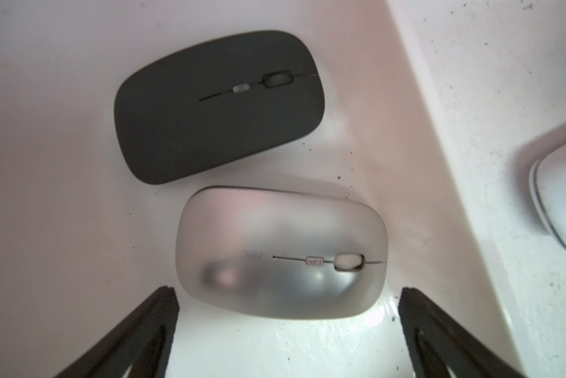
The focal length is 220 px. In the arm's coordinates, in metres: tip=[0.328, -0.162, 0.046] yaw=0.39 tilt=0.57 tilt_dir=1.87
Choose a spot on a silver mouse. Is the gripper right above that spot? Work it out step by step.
Silver mouse: at (281, 255)
Going straight down, the gripper lands at: (294, 291)
Gap right in the picture ~ -0.007 m
Gap up in the picture ~ 0.016 m
Picture right, in the arm's axes = (cos(yaw), sin(yaw)) = (cos(0.39), sin(0.39)) = (0.925, 0.380)
Picture up, in the arm's axes = (-sin(yaw), cos(yaw)) = (-0.380, 0.925)
Move = gap right * picture right + gap up * picture up = -0.007 * (0.925, 0.380) + 0.016 * (-0.380, 0.925) = (-0.013, 0.012) m
Goal = tip + move = (0.328, -0.162) + (-0.013, 0.012) = (0.315, -0.150) m
Length of the move = sqrt((-0.013)**2 + 0.012**2) = 0.018 m
Lined up (within 0.02 m)? 0.018 < 0.02, so yes
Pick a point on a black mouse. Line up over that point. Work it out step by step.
Black mouse: at (231, 97)
Going straight down, the gripper lands at: (294, 291)
Gap right in the picture ~ -0.031 m
Gap up in the picture ~ 0.087 m
Picture right, in the arm's axes = (cos(yaw), sin(yaw)) = (cos(0.39), sin(0.39)) = (0.925, 0.380)
Picture up, in the arm's axes = (-sin(yaw), cos(yaw)) = (-0.380, 0.925)
Move = gap right * picture right + gap up * picture up = -0.031 * (0.925, 0.380) + 0.087 * (-0.380, 0.925) = (-0.062, 0.069) m
Goal = tip + move = (0.328, -0.162) + (-0.062, 0.069) = (0.266, -0.093) m
Length of the move = sqrt((-0.062)**2 + 0.069**2) = 0.093 m
Lined up before moving (within 0.02 m)? 0.093 >= 0.02, so no
